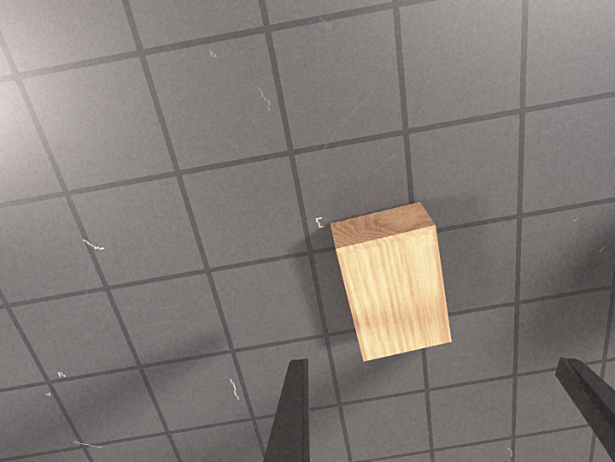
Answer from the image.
What's the range from the camera to the block at (393, 280)?

Judging by eye, the block at (393, 280) is 0.128 m from the camera.

Please tell me the depth of the surface at (363, 398) as seen from the camera.

The depth of the surface at (363, 398) is 0.171 m.

Who is nearer to the camera, the surface at (121, 202) or the surface at (330, 355)?

Of the two, the surface at (121, 202) and the surface at (330, 355), the one nearest the camera is the surface at (121, 202).

What's the camera depth reading for the surface at (190, 443)?

The surface at (190, 443) sits 0.177 m from the camera.

Along the viewing direction, how far away is the surface at (571, 343)?

The distance between the lens and the surface at (571, 343) is 0.165 m.

How far off is the surface at (184, 187) from whoever took this picture?

The distance from the camera to the surface at (184, 187) comes out to 0.133 m.

In this photo, does the surface at (198, 241) lie less than 0.2 m from the point the shot was taken from?

yes

Let me check the distance from the surface at (198, 241) to the surface at (363, 398).

Straight-line distance, the surface at (198, 241) to the surface at (363, 398): 0.082 m.

